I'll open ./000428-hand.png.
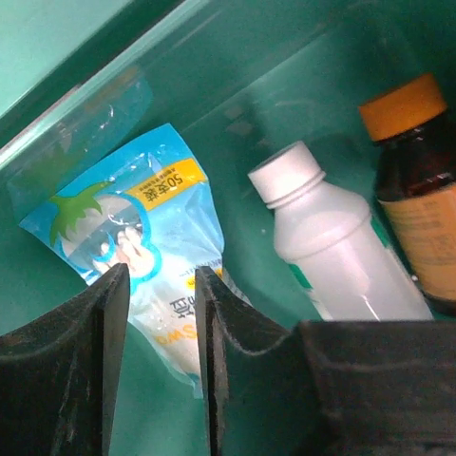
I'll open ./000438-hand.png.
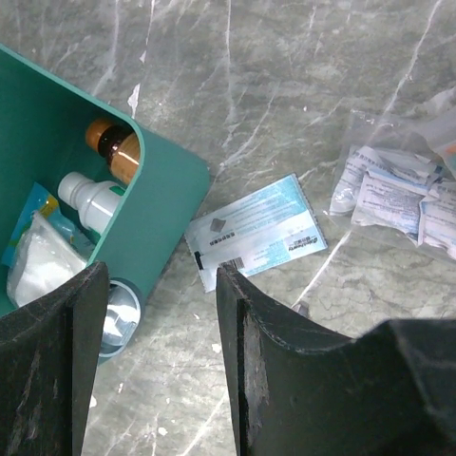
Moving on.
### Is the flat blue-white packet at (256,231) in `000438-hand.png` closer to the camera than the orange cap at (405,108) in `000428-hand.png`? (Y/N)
N

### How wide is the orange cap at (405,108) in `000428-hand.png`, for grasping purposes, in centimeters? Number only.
1.6

